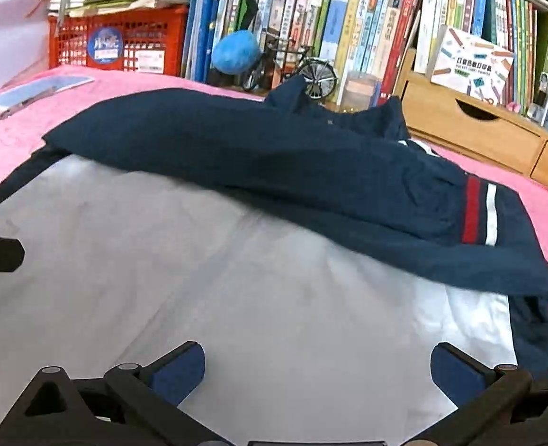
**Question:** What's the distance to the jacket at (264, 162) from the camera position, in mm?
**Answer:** about 280mm

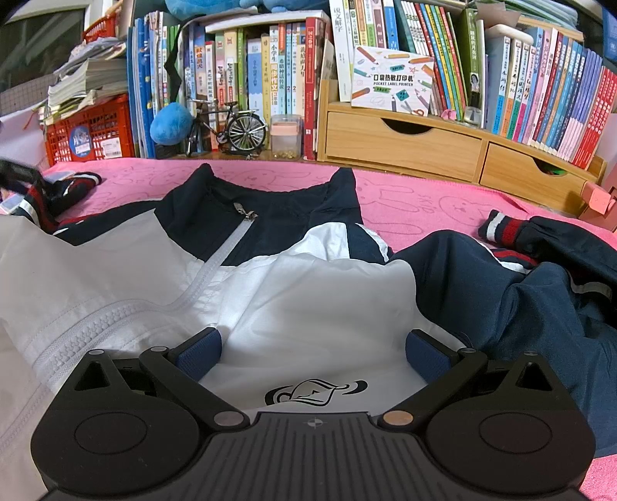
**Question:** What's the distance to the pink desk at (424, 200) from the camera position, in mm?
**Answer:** about 318mm

